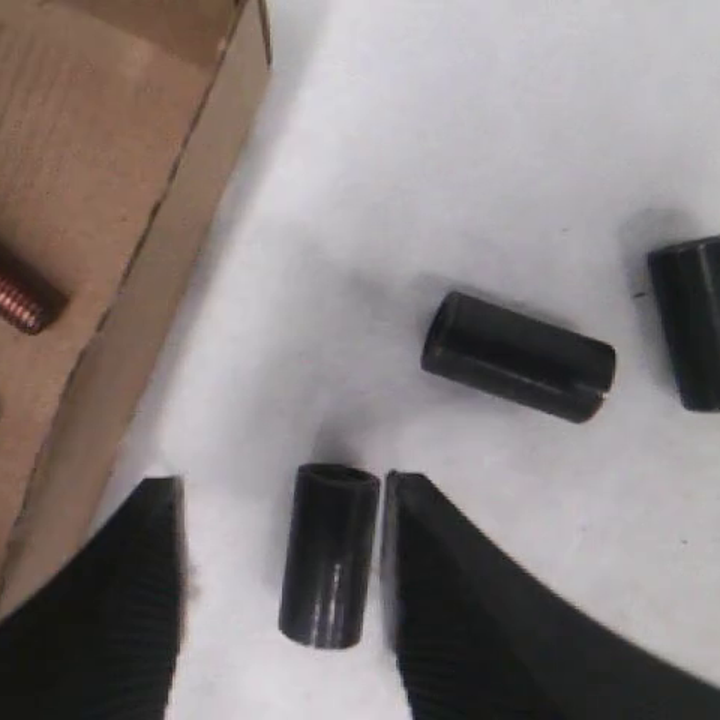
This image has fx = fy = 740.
Operator: Determine the distance from the cardboard box at (117, 323) to the black sleeve at (330, 555). Answer in a sentence.
Robot: As the crow flies, the cardboard box to the black sleeve is 6.5 centimetres.
Operator: Tell me how wide the black sleeve is. Answer in a sentence.
Robot: The width across the black sleeve works out to 1.7 centimetres.
Operator: What would the black sleeve measure tip to tip? Answer in a sentence.
Robot: The longest measurement of the black sleeve is around 3.6 centimetres.
